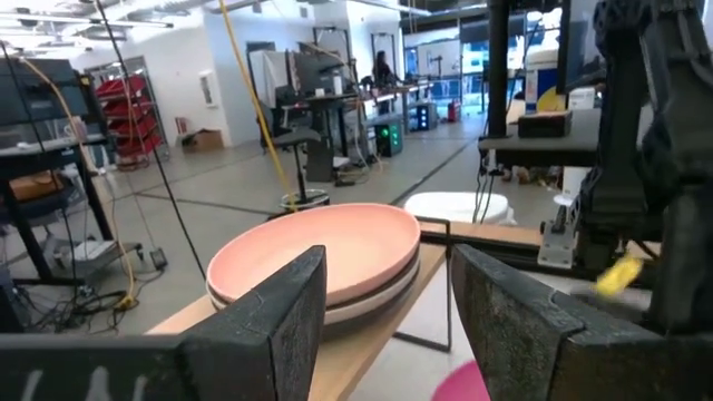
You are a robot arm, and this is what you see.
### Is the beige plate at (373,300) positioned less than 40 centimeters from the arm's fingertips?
Yes

